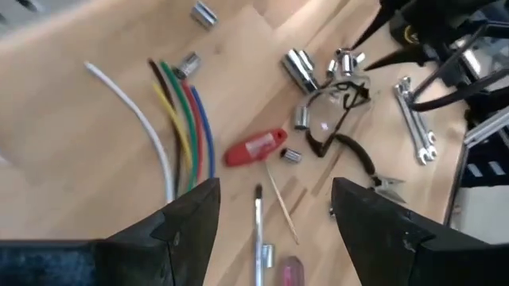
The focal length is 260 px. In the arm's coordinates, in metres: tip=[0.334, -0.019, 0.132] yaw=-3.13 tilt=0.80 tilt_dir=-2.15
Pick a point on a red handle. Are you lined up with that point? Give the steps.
Red handle: pixel (253, 149)
Going straight down, the gripper lands at: (188, 207)
Error right in the image: about 0.056 m
Error up in the image: about 0.056 m
Image right, in the arm's axes = (cos(yaw), sin(yaw)) = (cos(-3.13), sin(-3.13)) = (-1.000, -0.012)
Image up, in the arm's axes = (-sin(yaw), cos(yaw)) = (0.012, -1.000)
Move = error right * image right + error up * image up = 0.056 * (-1.000, -0.012) + 0.056 * (0.012, -1.000) = (-0.055, -0.057) m
Target = tip + move = (0.334, -0.019) + (-0.055, -0.057) = (0.279, -0.076) m
Distance to move = sqrt((-0.055)^2 + (-0.057)^2) = 0.079 m
Lined up (within 0.02 m)? 0.079 >= 0.02, so no
